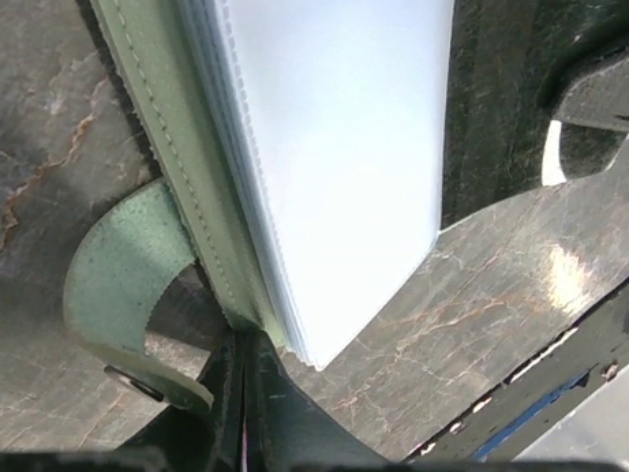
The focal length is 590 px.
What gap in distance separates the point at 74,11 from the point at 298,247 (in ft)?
0.187

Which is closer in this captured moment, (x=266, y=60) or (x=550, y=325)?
(x=266, y=60)

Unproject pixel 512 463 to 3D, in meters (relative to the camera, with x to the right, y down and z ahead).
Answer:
(0.011, 0.013, 0.034)

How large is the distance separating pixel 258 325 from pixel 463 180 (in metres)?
0.062

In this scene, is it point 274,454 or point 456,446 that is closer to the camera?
point 274,454

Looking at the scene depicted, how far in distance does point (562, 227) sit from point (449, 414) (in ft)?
0.341

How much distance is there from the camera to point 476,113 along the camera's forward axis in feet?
0.454

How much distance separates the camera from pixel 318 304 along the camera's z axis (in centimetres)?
13.0

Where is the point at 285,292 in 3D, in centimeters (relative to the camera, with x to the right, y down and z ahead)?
(-0.6, 1.2, 12.1)

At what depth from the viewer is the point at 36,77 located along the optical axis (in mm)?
84

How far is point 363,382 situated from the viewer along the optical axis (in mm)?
204

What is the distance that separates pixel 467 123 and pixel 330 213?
0.138 ft

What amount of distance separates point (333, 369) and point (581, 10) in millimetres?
116

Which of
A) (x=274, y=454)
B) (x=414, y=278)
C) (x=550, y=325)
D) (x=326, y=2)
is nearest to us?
(x=274, y=454)

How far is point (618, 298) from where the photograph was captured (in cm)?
30.5

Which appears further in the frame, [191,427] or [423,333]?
[423,333]

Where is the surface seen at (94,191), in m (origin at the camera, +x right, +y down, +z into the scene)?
(-0.039, -0.008, 0.100)

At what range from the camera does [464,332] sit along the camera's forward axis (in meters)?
0.227

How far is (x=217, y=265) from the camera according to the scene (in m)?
0.119

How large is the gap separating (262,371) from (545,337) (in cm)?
21.3

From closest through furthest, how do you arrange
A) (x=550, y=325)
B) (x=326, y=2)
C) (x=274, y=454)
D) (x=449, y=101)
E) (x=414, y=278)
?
(x=274, y=454)
(x=326, y=2)
(x=449, y=101)
(x=414, y=278)
(x=550, y=325)

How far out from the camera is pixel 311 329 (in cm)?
13.2

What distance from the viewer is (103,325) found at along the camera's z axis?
11.4 cm
